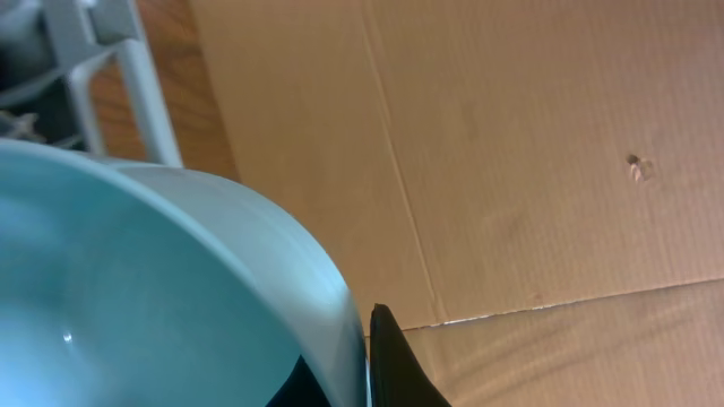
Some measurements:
Check the photo: how much farther is the spot at <470, 325> than the spot at <501, 24>? Report lengths in millimetres. Format: JSON
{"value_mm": 51}
Work out how far the spot at <446, 370> is from the camera's viewpoint. Report lengths in millimetres. Format: JSON
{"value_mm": 380}
From where this photo was taken, how far away is the spot at <507, 289>? Report lengths in millimetres. Format: JSON
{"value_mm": 352}
Range to the spot at <662, 132>? Report lengths in millimetres. Format: JSON
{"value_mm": 299}
At what distance from the camera does the spot at <328, 210> appear? Report lengths in millimetres. Format: JSON
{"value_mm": 383}
The spot at <339, 22> — depth? Report lengths in millimetres. Format: JSON
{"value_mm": 350}
What is the Euclidean distance between the spot at <662, 132> and the spot at <328, 210>? Report lengths in millimetres. Format: JSON
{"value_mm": 301}
